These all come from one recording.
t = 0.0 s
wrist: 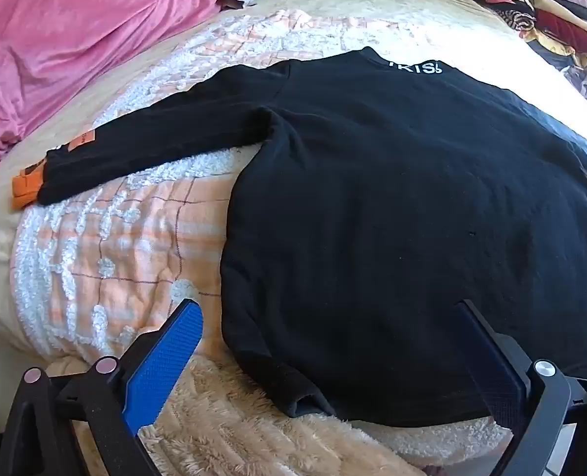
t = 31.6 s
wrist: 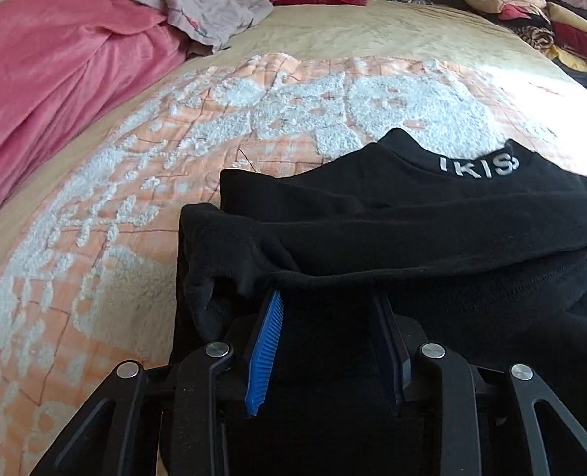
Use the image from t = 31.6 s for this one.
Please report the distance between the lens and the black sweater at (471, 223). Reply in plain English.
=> About 13.0 cm.
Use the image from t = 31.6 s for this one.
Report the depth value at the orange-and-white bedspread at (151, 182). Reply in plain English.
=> I'd estimate 25.4 cm.
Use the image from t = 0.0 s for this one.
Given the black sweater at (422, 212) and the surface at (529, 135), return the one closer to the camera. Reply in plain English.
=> The black sweater at (422, 212), I think.
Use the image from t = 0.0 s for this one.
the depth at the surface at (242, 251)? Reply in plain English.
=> Roughly 19.9 cm.
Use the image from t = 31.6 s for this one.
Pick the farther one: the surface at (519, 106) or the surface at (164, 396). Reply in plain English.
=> The surface at (519, 106) is the more distant one.
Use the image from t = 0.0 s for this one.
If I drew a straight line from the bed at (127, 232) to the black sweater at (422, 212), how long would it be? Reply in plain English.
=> Just about 23.4 cm.
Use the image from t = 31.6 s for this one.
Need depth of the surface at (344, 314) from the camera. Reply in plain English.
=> I'd say 12.0 cm.
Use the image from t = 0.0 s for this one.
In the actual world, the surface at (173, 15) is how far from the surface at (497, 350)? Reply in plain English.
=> Somewhere around 79.8 cm.
